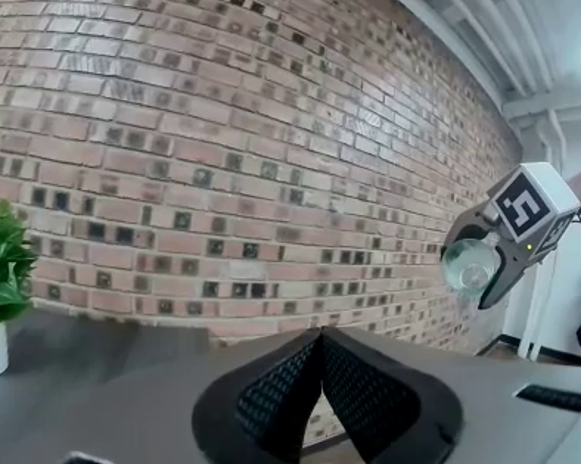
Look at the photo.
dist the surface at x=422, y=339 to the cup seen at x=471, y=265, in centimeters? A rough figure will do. 108 centimeters.
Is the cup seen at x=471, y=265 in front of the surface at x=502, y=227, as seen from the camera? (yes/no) No.
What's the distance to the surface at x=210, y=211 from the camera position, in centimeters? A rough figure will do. 59 centimeters.
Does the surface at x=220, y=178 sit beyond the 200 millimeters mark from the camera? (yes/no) Yes.
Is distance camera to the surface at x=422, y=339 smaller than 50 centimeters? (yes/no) No.
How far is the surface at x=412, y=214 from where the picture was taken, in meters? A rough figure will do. 0.89 meters.
